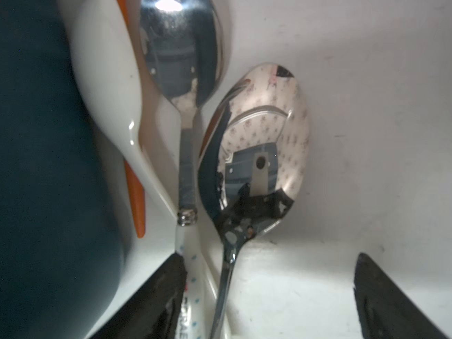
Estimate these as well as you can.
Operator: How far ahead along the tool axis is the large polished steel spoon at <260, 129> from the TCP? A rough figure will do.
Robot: 2 centimeters
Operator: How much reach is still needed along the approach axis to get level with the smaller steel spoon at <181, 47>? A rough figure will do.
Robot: 3 centimeters
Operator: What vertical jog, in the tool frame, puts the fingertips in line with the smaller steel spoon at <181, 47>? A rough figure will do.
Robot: 8 centimeters up
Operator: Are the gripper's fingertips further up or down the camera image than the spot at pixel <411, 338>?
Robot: up
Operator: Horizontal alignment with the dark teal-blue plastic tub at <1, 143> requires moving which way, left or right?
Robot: left
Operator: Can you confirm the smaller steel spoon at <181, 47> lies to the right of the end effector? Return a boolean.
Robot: false
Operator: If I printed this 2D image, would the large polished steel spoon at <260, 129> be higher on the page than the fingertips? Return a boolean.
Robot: true
